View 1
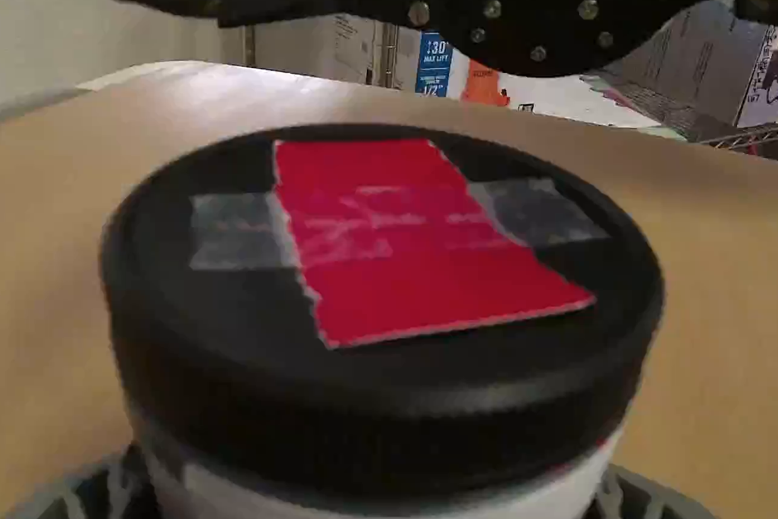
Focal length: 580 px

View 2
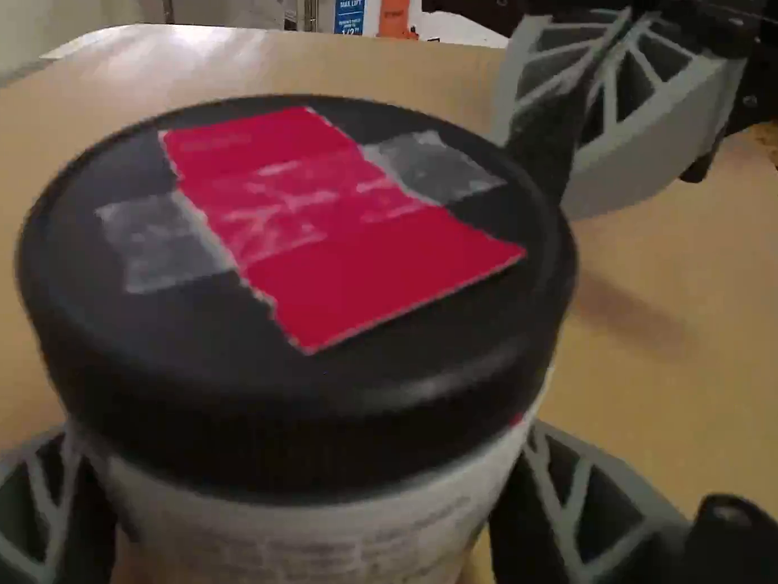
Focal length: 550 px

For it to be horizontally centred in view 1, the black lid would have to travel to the right.
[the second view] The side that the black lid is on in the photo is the left.
